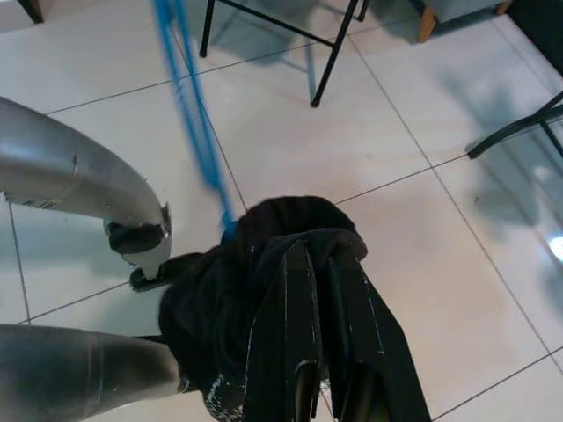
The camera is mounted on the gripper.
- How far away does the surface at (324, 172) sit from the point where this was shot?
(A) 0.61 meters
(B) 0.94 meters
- B
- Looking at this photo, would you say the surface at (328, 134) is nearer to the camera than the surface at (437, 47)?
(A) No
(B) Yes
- B
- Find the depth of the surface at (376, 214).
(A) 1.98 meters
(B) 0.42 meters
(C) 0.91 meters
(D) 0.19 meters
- C
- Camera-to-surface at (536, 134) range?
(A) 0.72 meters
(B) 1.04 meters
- B
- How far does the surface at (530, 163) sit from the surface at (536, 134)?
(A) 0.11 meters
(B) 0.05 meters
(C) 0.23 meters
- A
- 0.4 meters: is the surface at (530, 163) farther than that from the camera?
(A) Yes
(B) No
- A
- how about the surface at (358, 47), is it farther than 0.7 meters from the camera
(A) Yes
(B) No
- A
